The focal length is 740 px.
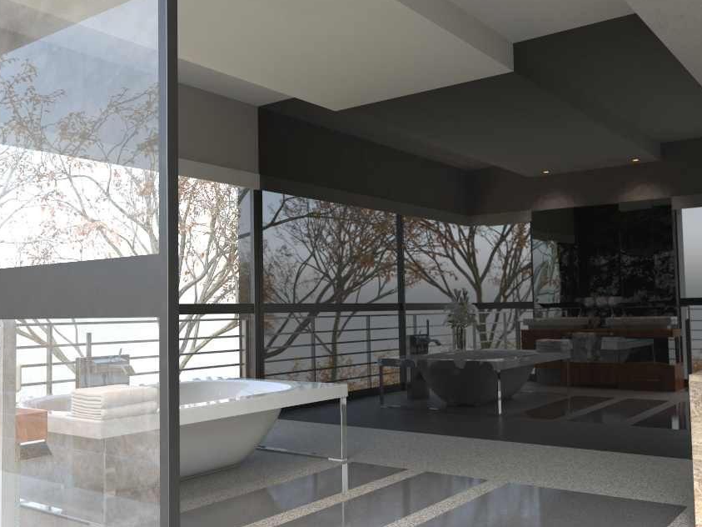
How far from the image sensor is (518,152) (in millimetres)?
5589

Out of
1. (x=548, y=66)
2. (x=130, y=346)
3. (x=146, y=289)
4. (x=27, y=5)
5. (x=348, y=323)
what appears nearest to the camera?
(x=146, y=289)

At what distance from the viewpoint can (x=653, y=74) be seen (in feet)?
16.6

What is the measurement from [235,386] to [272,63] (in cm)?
235

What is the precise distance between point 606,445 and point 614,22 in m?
2.93

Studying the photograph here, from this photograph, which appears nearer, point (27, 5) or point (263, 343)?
point (27, 5)

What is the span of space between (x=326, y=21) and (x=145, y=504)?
3361 mm

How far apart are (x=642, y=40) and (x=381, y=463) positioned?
132 inches

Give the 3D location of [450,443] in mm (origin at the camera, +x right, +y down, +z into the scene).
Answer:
(743, 1337, 5511)

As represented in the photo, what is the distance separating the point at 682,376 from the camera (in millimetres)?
4859

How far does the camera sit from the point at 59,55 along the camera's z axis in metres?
3.76

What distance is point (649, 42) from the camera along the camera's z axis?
5.06 metres

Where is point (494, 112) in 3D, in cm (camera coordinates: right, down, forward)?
(110, -116, 572)

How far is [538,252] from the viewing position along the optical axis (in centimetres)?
547

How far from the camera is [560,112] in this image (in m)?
5.41

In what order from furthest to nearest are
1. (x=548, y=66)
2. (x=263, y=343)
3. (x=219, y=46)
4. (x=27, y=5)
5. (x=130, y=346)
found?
1. (x=263, y=343)
2. (x=548, y=66)
3. (x=219, y=46)
4. (x=27, y=5)
5. (x=130, y=346)

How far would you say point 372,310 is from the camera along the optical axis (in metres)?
6.30

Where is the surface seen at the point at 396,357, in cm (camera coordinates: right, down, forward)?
(38, 78, 614)

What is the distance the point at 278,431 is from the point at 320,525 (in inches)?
109

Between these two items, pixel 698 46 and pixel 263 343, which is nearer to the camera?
pixel 698 46

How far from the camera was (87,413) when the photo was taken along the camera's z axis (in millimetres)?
2292

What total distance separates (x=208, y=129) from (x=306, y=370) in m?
2.35

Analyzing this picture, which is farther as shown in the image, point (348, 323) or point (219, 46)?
point (348, 323)
